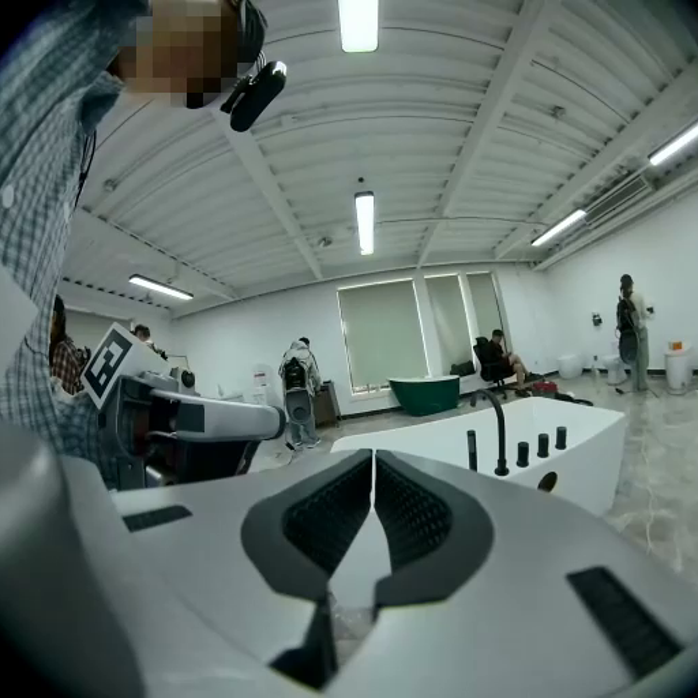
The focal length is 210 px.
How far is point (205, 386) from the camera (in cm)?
400.8
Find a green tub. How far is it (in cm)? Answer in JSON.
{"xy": [426, 393], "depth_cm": 344.3}
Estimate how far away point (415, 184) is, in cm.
208.9
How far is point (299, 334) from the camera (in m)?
4.149
